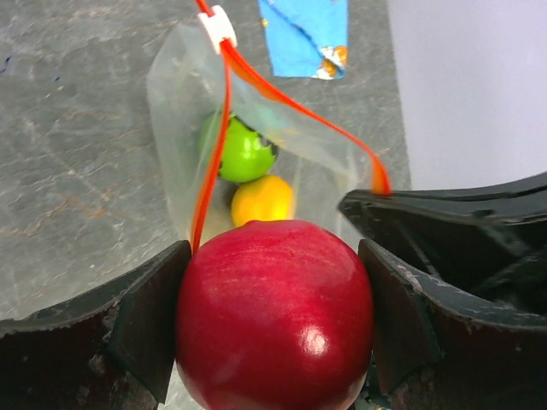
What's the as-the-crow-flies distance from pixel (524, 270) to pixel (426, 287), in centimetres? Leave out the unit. 6.8
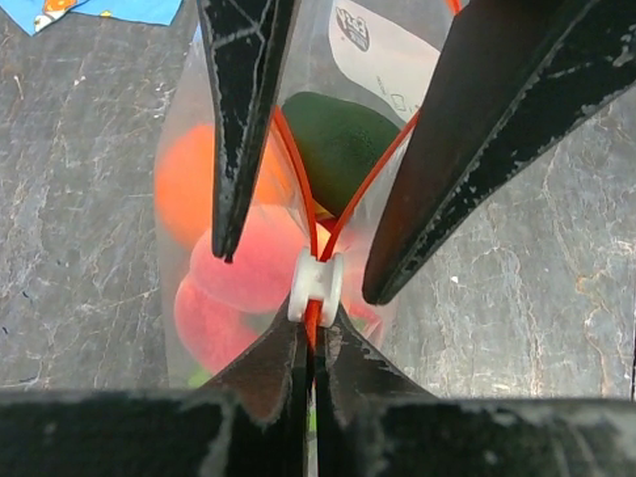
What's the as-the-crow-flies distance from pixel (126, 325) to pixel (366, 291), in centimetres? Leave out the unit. 28.2
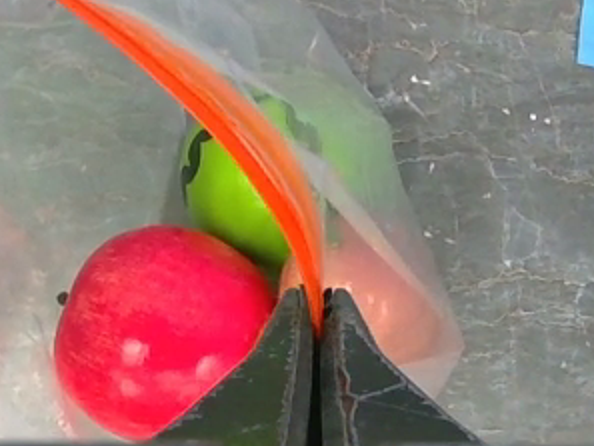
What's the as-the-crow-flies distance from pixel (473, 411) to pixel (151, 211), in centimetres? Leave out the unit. 17.8
